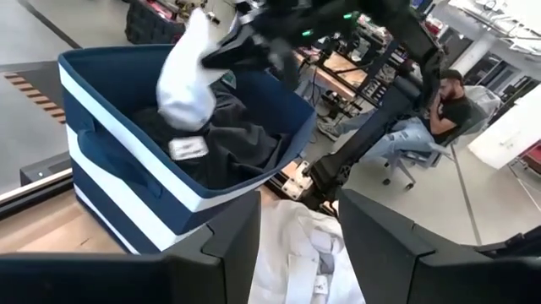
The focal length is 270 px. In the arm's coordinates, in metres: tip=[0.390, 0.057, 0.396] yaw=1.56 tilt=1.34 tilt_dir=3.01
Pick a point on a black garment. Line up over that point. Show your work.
Black garment: at (247, 150)
Going straight down, the gripper lands: below the image
Offset right in the image ≈ 0.037 m
Offset up in the image ≈ 0.312 m
Image right, in the arm's axes = (cos(yaw), sin(yaw)) = (cos(1.56), sin(1.56)) = (0.011, 1.000)
Image up, in the arm's axes = (-sin(yaw), cos(yaw)) = (-1.000, 0.011)
Move = offset right * image right + offset up * image up = 0.037 * (0.011, 1.000) + 0.312 * (-1.000, 0.011) = (-0.312, 0.040) m
Target = tip + move = (0.390, 0.057) + (-0.312, 0.040) = (0.078, 0.097) m
Length of the move = sqrt((-0.312)^2 + 0.040^2) = 0.315 m
Lined up before the move (within 0.02 m)? 0.315 >= 0.02, so no
